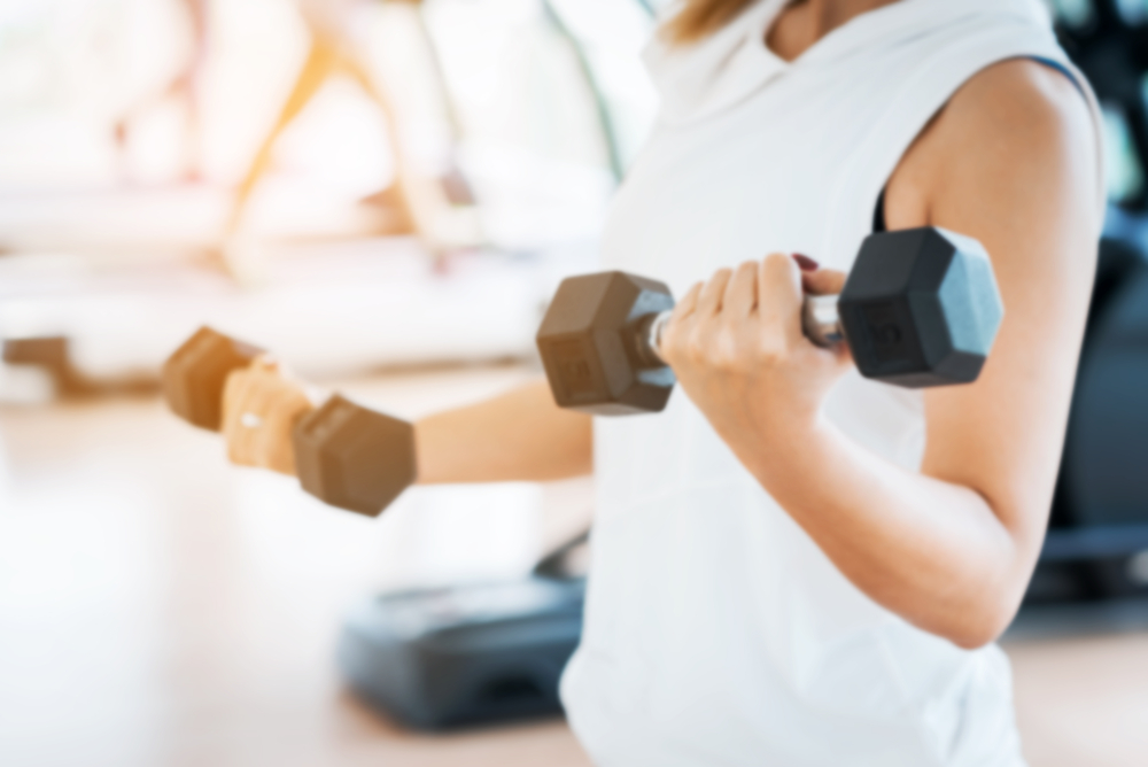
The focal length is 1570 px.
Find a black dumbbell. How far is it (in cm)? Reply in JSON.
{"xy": [875, 314], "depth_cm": 83.7}
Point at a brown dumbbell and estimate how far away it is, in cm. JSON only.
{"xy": [319, 438], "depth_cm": 120.0}
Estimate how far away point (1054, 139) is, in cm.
99.1
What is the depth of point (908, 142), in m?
1.028
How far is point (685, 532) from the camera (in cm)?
116.0
